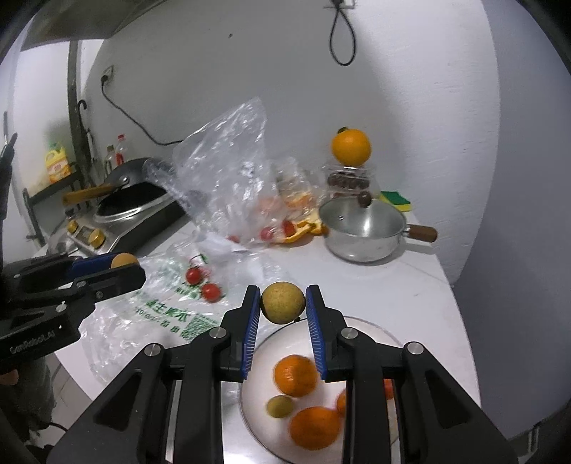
Which one is closer to the lens, the white counter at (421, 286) or the large orange, in this image? Tell me briefly.
=> Closer: the white counter
how far away is the silver induction cooker from the camera in this shot
Answer in meters. No need to be exact. Tell me briefly.
=> Estimated at 0.44 m.
If you measured from the camera, would the speckled yellow round fruit or the wooden handle be closer? Answer in a sentence.
=> It's the speckled yellow round fruit.
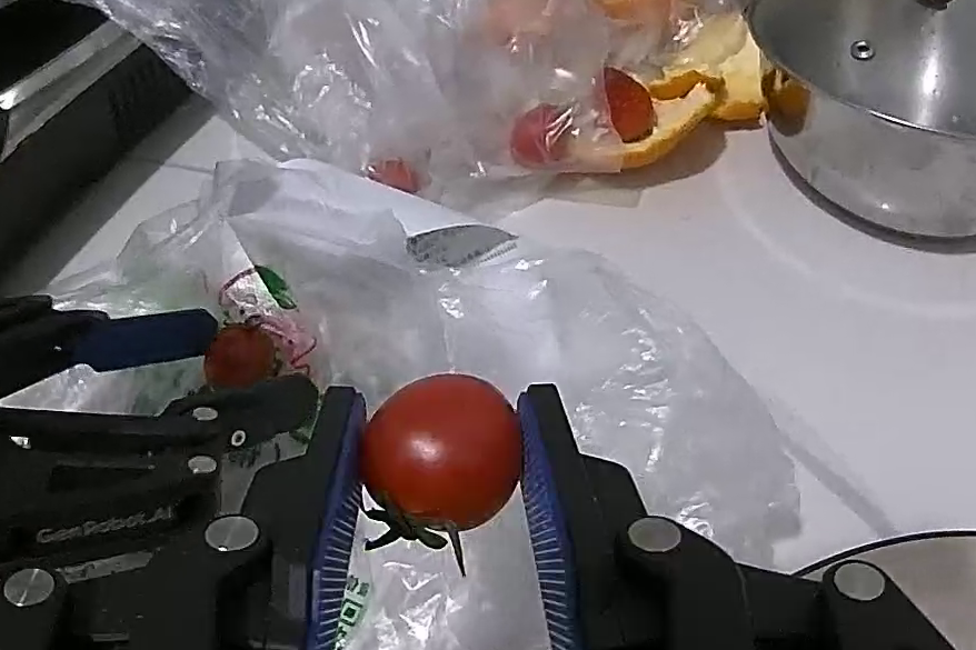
Which one is closer to the lens, the larger red tomato or the lidded steel pot, in this image? Tell me briefly.
=> Closer: the larger red tomato
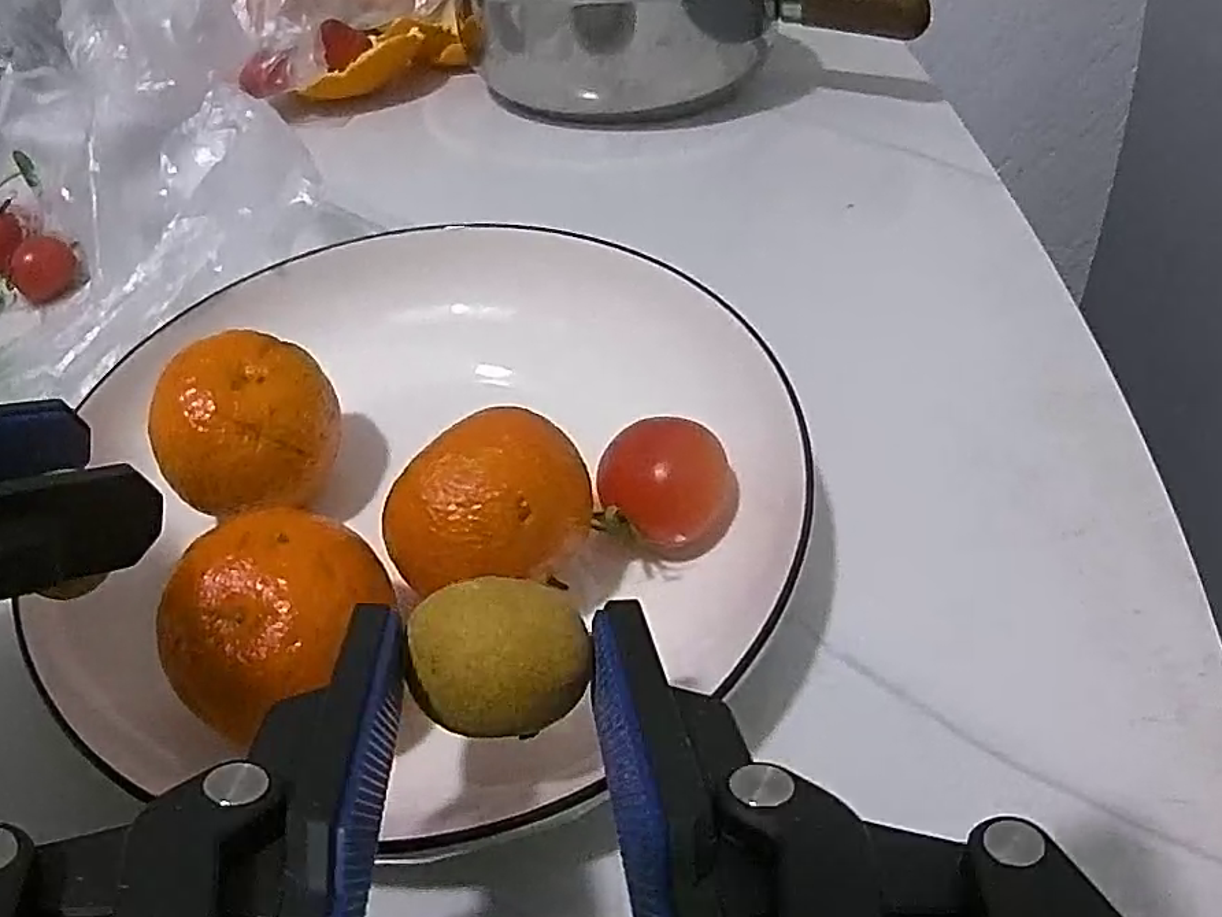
Which one is closer to the lens, the red tomato or the white plate, in this image? Tell me briefly.
=> Closer: the red tomato
